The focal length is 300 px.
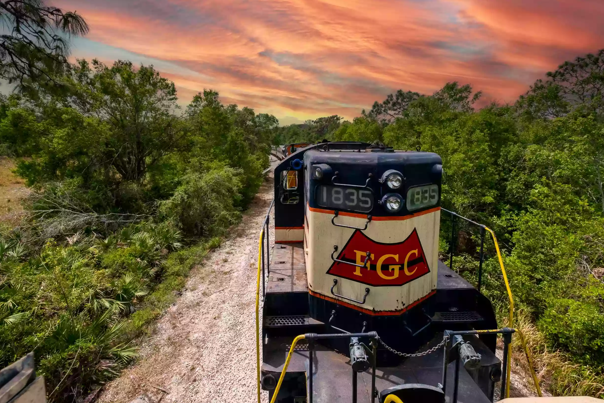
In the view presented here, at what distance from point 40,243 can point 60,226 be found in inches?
35.1

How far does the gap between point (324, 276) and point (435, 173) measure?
203 centimetres

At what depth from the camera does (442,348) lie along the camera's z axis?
419cm

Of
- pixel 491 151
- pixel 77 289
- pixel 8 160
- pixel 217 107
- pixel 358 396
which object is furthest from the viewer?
pixel 8 160

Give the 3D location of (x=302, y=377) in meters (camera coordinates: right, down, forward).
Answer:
(0.01, 2.16, 3.72)

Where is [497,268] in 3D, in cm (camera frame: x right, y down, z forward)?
(643, 219, 993)

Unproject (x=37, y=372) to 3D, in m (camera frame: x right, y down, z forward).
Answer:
(-4.88, 3.16, 5.58)

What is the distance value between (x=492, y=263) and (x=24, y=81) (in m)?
14.7

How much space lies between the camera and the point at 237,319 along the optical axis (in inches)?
295

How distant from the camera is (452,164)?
1273 cm

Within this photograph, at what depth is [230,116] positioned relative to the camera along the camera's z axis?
2540 cm

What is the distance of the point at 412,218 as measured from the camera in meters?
3.74

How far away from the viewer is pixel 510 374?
5376mm

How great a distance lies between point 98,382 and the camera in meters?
6.00

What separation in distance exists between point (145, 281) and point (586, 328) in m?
11.3

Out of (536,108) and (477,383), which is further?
(536,108)

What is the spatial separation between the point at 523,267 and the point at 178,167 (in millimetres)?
16940

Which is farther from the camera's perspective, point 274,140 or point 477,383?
point 274,140

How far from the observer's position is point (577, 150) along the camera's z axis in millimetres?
11604

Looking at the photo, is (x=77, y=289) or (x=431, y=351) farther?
(x=77, y=289)

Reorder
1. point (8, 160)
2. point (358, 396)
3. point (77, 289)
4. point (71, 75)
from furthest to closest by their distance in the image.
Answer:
point (8, 160), point (71, 75), point (77, 289), point (358, 396)

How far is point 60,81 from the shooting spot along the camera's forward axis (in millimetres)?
8958

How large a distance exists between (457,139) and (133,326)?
15768mm
